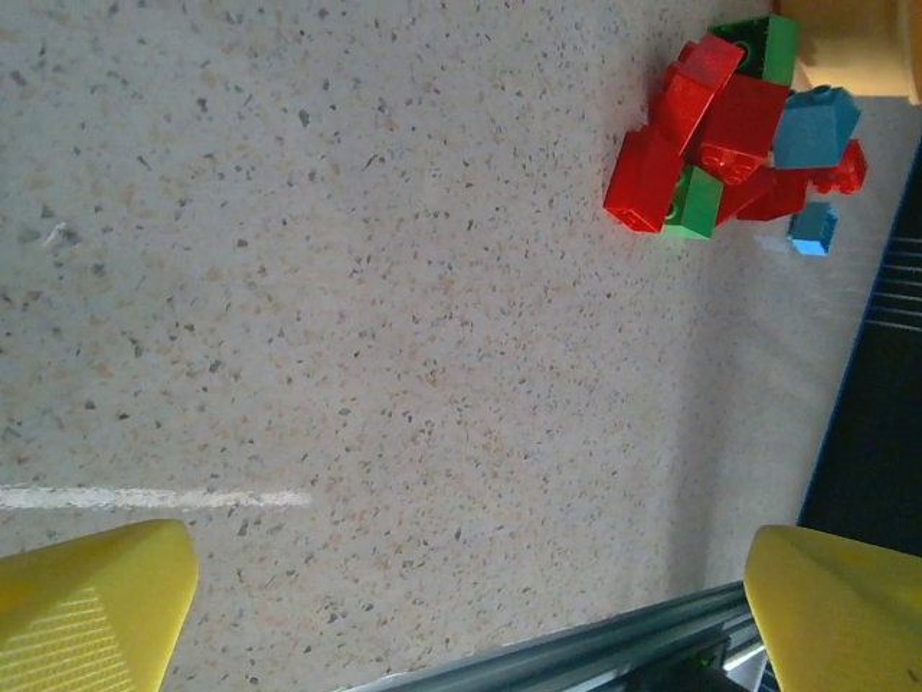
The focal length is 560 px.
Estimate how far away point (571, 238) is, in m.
0.252
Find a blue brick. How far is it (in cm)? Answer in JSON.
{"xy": [817, 123], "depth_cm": 29.4}
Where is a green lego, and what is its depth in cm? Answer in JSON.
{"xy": [767, 36], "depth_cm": 27.3}
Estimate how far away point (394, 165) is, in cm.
18.2
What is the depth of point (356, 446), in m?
0.196
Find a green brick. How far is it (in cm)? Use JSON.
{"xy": [696, 201], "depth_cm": 29.2}
